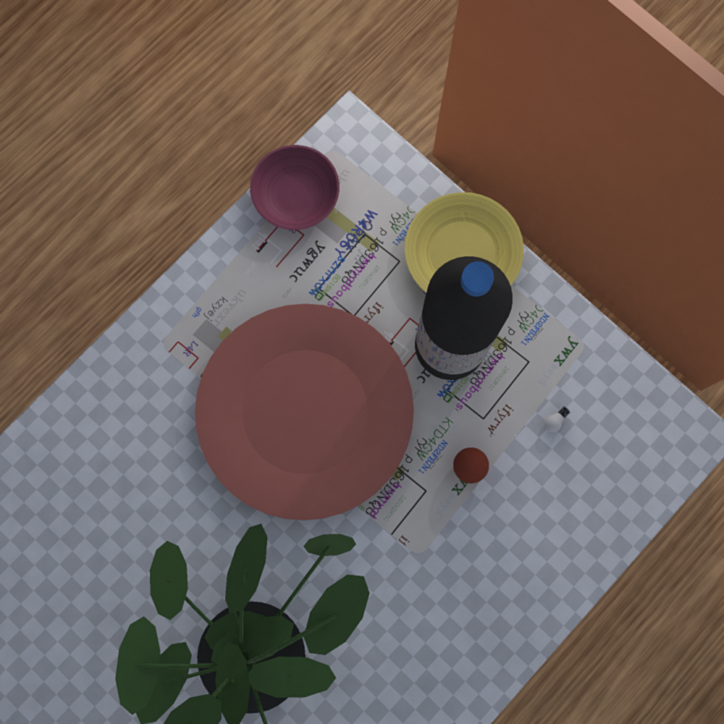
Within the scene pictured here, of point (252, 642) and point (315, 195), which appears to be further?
point (315, 195)

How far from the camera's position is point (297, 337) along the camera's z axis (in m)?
1.288

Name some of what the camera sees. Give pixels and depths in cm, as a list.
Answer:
- bowl [295,187]: 133.0 cm
- bulb [556,420]: 125.8 cm

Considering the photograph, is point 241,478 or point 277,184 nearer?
point 241,478

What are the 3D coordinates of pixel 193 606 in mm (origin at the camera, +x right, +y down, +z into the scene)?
(-171, 248, 1064)

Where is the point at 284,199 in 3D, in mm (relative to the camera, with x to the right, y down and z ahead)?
(-98, -206, 1327)

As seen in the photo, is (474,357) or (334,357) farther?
(334,357)

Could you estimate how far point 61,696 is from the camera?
1.216 meters

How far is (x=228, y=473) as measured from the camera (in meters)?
1.250

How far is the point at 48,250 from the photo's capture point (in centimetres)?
200.4

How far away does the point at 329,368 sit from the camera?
1.286 m

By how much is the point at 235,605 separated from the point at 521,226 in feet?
3.938

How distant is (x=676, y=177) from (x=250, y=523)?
73.1cm

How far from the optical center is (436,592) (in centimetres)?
123.9

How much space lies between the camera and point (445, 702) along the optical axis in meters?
1.215

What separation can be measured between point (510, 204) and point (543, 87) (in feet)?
1.480

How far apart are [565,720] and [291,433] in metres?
0.904

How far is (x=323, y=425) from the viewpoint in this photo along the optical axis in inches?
50.09
